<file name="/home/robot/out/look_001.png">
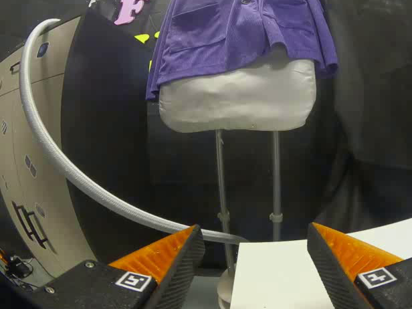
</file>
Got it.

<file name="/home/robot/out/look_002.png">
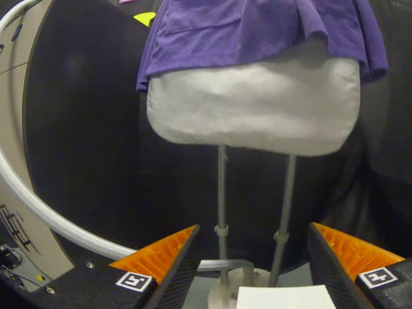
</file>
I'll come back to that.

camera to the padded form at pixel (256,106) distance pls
26.9cm from the camera.
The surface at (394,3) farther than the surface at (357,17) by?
It's 16.9cm farther away.
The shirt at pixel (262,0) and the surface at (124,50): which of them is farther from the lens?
The surface at (124,50), by depth.
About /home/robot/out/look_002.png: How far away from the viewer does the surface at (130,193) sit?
Depth: 54.8cm.
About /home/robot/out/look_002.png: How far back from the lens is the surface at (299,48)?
Approximately 24.7cm.
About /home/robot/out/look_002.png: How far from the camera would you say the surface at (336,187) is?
Maybe 71.4cm.
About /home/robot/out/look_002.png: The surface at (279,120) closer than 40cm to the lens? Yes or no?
Yes
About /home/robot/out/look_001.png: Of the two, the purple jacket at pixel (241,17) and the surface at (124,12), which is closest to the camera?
It's the purple jacket at pixel (241,17).
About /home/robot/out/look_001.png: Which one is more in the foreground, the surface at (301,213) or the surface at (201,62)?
The closer one is the surface at (201,62).
